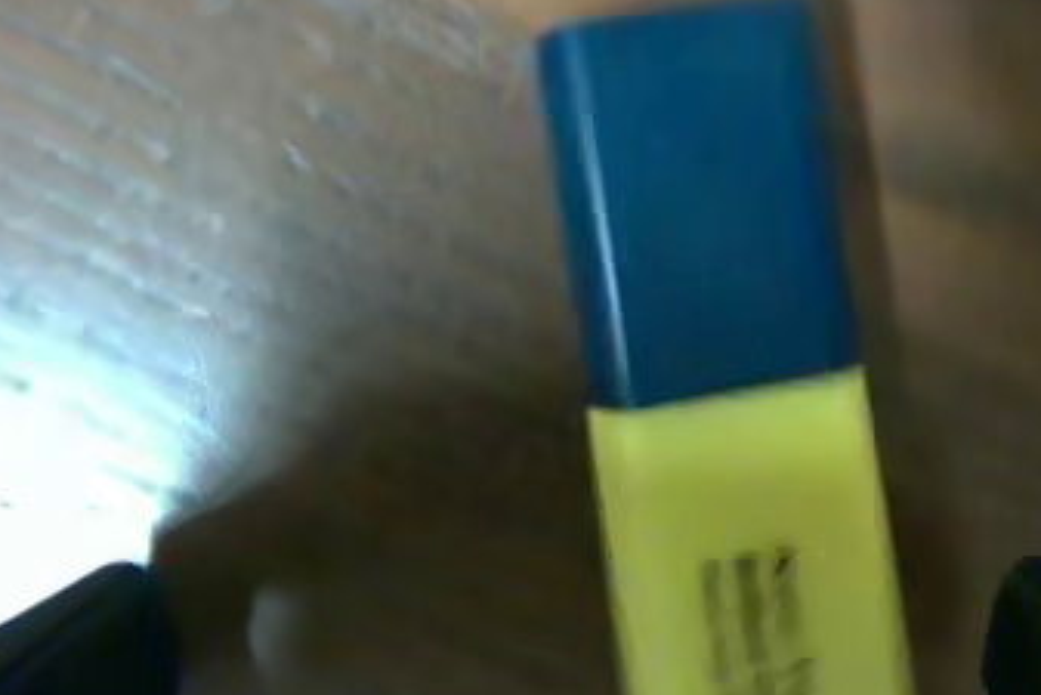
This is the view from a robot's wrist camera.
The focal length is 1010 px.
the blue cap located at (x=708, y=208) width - 2.3 cm.
